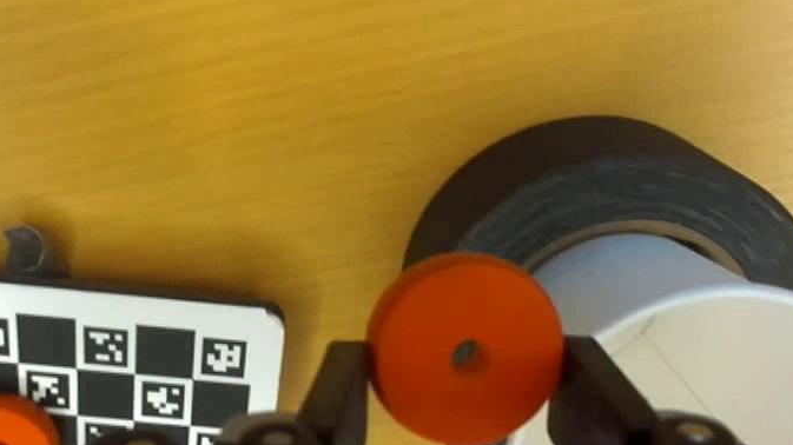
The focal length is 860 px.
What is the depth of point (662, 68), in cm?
27.3
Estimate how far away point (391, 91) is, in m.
0.277
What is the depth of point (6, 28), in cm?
27.1
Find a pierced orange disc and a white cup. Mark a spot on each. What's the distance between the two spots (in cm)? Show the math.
Pierced orange disc: pixel (463, 331), depth ≈ 16.1 cm
White cup: pixel (735, 352), depth ≈ 25.1 cm
Difference across the image ≈ 9.6 cm
Depth difference = 25.1 - 16.1 = 9.0 cm
Distance = √(difference across the image² + depth difference²) = √(9.6² + 9.0²) = 13.2 cm
